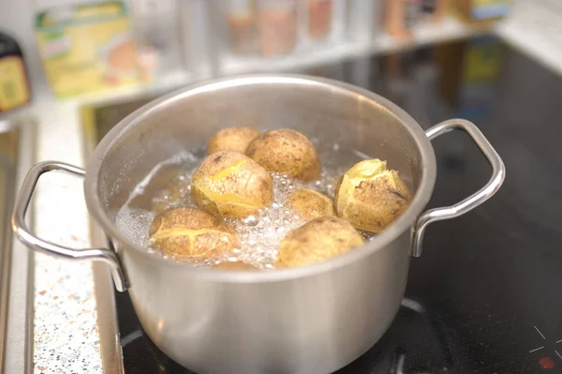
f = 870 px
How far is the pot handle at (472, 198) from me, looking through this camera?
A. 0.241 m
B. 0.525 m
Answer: B
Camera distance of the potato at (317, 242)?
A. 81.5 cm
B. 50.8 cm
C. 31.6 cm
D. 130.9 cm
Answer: B
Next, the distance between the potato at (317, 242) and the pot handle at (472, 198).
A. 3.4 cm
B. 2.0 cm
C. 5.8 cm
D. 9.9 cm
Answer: D
